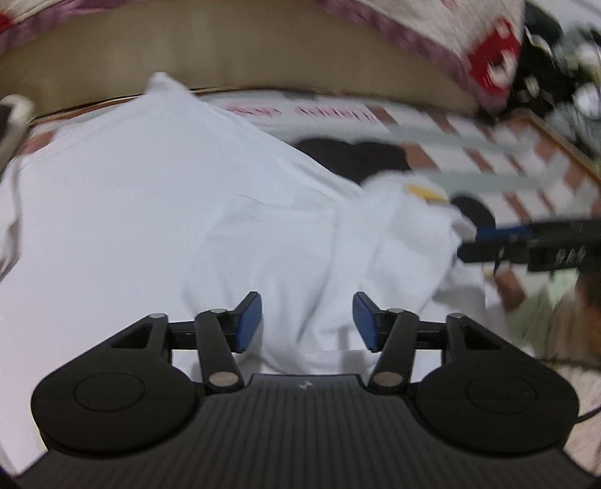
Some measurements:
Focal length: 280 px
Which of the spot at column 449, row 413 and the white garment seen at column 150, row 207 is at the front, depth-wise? the spot at column 449, row 413
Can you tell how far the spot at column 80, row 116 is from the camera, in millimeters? 329 millimeters
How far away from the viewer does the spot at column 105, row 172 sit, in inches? 10.6 inches
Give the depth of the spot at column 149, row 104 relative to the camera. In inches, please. 14.4 inches
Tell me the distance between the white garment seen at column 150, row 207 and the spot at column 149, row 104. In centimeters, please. 23.1 centimeters
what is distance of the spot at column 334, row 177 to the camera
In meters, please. 0.322 meters
